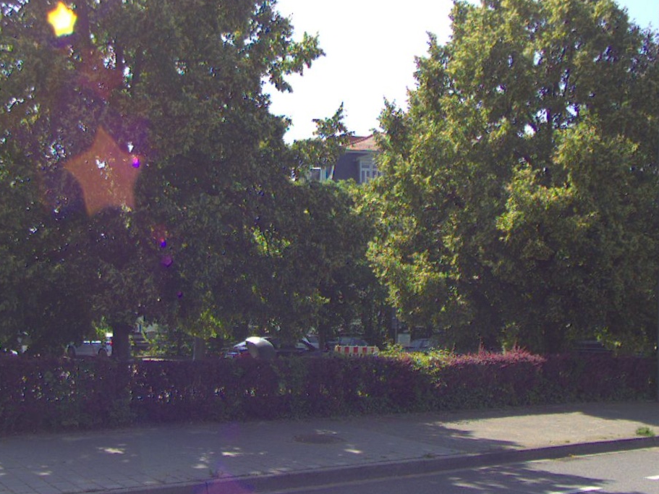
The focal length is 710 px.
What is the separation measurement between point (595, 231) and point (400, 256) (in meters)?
4.82

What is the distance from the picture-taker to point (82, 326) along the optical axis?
12839mm

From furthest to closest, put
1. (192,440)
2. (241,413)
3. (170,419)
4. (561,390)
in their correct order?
(561,390) → (241,413) → (170,419) → (192,440)

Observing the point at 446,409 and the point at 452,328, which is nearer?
the point at 446,409

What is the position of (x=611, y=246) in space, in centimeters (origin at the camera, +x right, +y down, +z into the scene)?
(584, 6, 1660)

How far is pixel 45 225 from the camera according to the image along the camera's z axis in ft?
33.2

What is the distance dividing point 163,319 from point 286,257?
255 cm

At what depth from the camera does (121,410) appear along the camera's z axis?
933cm

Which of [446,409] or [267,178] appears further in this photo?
[446,409]

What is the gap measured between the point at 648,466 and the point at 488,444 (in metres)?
1.74

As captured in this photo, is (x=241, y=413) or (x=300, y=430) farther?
(x=241, y=413)

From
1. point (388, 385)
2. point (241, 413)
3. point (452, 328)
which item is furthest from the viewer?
point (452, 328)

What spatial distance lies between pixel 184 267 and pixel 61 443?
326cm

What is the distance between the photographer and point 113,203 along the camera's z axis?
10311mm

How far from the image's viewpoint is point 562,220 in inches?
625

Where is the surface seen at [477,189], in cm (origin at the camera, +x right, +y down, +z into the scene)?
(336, -124, 1797)

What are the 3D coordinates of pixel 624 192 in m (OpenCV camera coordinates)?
(6.62, -1.14, 18.21)

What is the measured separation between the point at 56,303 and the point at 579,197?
1084 cm

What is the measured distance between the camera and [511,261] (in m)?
19.4

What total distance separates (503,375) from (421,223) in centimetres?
643

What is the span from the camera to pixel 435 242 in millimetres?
20395

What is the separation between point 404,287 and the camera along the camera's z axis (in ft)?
62.9

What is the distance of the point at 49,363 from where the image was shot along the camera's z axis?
28.4 feet
